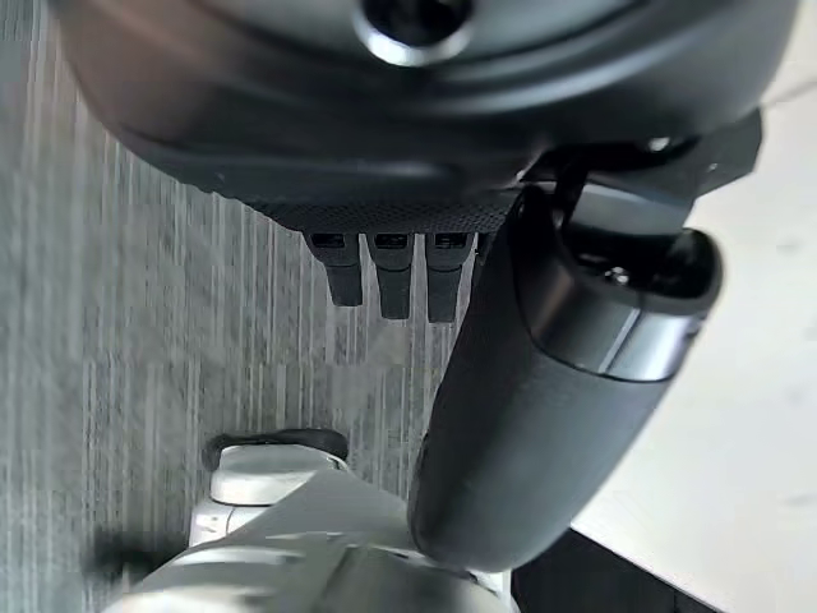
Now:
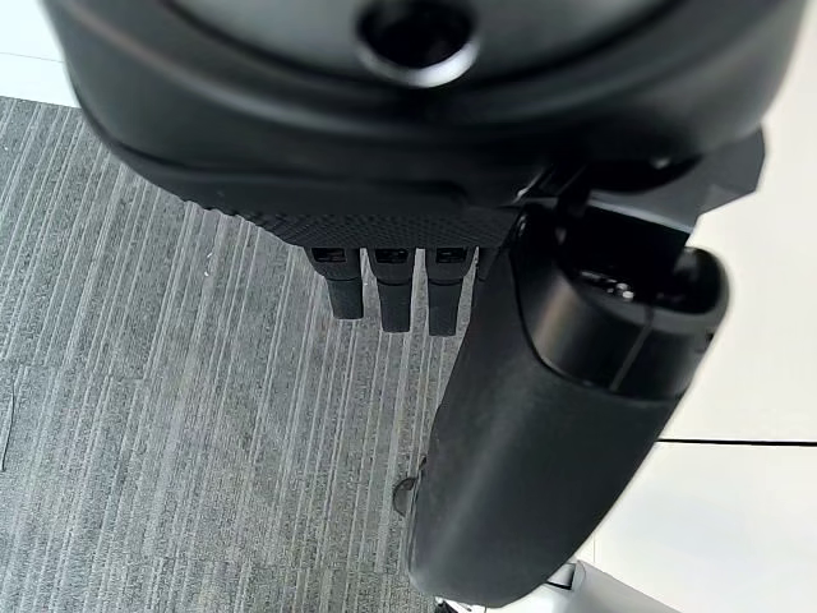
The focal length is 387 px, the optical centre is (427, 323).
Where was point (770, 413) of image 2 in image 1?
hidden
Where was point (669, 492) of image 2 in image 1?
hidden
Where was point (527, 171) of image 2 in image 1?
on the gripper
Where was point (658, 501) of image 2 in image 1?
hidden
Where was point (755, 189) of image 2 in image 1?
on the gripper
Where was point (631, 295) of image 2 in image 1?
on the gripper
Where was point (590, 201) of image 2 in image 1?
on the gripper
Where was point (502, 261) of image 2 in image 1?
on the gripper
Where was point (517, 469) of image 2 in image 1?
on the gripper
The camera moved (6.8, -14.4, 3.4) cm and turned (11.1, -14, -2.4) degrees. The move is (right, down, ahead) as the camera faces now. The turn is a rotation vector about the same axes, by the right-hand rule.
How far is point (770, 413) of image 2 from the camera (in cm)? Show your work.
Same point in image 1: hidden, so can't triangulate
Depth by eye ≈ 30.5 cm
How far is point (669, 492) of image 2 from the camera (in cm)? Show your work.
Same point in image 1: hidden, so can't triangulate
Depth by eye ≈ 39.0 cm
